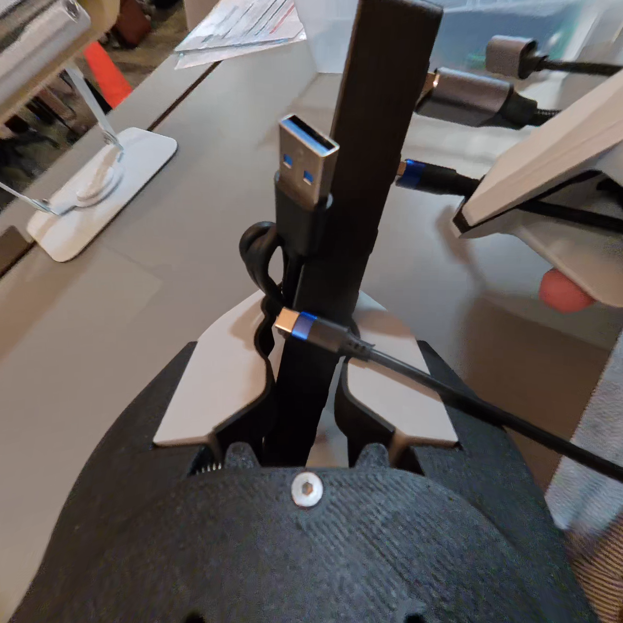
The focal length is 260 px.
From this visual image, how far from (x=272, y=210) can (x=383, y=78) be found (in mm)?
209

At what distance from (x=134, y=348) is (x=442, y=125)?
1.169ft

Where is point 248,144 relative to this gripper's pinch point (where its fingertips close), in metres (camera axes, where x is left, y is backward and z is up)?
(0.077, -0.180, 0.198)

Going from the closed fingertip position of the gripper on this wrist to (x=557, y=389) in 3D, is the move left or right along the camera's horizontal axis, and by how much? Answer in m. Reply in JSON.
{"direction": "right", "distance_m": 0.138}

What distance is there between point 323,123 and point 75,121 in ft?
12.052

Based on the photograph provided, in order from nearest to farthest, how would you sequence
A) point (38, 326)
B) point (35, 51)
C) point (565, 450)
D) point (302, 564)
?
point (302, 564) → point (565, 450) → point (35, 51) → point (38, 326)

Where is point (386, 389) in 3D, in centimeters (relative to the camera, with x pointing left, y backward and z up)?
(-2.1, -7.5, -2.2)

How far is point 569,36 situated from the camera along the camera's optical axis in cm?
20.4

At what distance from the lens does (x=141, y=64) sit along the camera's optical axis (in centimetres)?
270.5

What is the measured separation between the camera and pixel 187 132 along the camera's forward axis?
37.8 cm

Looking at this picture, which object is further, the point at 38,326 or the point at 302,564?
the point at 38,326

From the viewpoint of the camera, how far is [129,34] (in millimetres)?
2935

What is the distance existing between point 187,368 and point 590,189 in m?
0.150

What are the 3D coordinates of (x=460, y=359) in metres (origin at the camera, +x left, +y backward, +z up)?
(-0.094, -0.165, -0.030)

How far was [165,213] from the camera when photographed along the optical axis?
12.38 inches

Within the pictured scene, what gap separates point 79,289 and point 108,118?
38.8cm

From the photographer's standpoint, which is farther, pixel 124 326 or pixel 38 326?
pixel 38 326

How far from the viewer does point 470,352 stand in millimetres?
165

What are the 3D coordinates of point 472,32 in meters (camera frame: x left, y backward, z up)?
(-0.142, -0.230, 0.245)

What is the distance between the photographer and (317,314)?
0.094m

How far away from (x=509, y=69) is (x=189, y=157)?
35.1 centimetres

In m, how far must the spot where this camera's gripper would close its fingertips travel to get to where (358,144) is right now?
0.081

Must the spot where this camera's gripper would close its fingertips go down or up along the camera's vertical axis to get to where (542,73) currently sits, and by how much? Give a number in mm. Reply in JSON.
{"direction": "up", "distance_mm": 205}

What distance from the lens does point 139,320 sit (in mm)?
256

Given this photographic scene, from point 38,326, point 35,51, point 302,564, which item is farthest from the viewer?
point 38,326

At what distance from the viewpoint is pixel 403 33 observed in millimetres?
65

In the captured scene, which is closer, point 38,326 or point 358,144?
point 358,144
